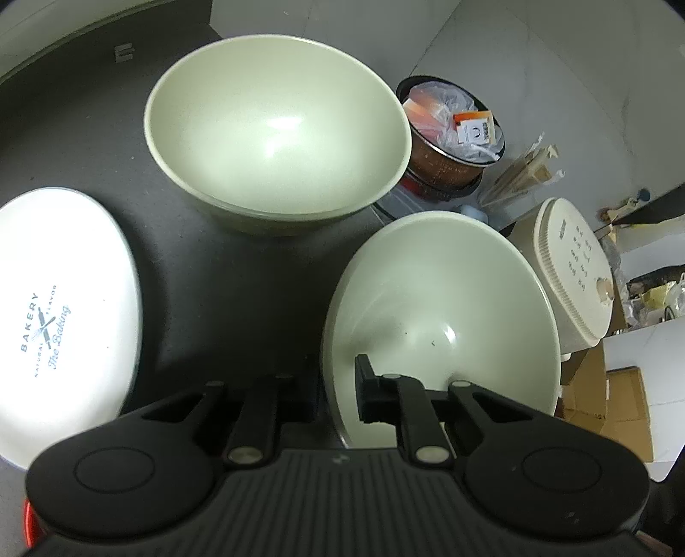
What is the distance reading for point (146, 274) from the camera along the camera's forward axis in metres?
0.17

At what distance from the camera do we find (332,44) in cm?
44.3

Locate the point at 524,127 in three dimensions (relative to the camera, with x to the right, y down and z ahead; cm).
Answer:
(40.9, -34.9, 55.9)

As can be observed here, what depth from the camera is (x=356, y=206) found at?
0.483 ft

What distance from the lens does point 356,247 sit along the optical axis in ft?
0.74

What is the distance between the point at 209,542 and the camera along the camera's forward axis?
0.03 m

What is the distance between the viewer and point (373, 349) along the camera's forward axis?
7.53 inches

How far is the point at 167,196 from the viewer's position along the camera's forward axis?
0.19m

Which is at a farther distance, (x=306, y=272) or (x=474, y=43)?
(x=474, y=43)

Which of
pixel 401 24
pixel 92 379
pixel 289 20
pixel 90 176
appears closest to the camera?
pixel 92 379

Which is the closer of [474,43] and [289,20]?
[289,20]

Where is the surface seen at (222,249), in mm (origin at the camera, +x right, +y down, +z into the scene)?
(-76, -23, 196)

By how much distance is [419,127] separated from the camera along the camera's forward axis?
1.598 feet

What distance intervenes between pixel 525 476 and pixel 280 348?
16.1 centimetres

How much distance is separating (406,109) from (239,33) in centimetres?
31.3

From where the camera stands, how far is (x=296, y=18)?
0.34 meters

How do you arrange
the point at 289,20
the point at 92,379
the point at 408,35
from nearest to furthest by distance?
the point at 92,379 < the point at 289,20 < the point at 408,35

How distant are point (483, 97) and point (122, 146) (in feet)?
2.36

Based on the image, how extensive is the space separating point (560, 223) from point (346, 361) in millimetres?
360

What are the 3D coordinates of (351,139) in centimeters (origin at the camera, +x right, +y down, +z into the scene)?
(0.8, -10.0, 20.7)

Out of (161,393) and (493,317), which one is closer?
(161,393)

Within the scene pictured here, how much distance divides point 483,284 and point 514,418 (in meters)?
0.13

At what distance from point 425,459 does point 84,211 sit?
0.677ft
